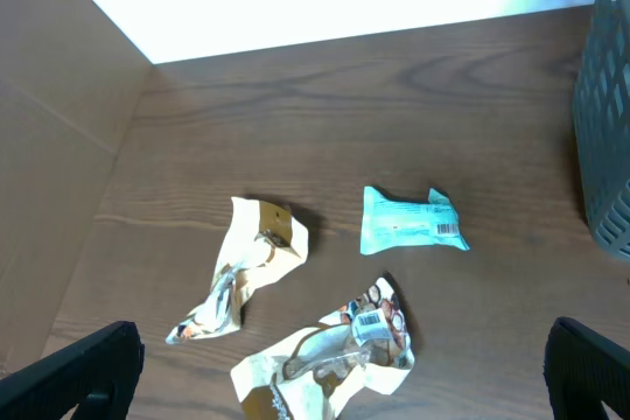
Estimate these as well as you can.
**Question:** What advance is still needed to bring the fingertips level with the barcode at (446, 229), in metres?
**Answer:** 0.304 metres

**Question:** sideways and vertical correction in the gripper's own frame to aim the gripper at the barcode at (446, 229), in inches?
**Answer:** Right 5.6 inches, down 5.3 inches

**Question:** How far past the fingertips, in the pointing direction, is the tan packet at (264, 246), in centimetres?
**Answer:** 33.7 centimetres

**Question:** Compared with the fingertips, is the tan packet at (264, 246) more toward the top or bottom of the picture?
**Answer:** Top

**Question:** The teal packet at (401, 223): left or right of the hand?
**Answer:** Right

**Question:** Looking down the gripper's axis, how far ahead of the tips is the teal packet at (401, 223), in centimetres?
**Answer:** 31.9 centimetres

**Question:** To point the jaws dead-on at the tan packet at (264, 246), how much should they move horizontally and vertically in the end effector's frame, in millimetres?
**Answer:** Left 70 millimetres, down 178 millimetres

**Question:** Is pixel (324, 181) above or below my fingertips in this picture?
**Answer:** Above

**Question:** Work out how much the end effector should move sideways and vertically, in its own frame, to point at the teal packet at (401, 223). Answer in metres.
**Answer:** Right 0.095 metres, down 0.136 metres

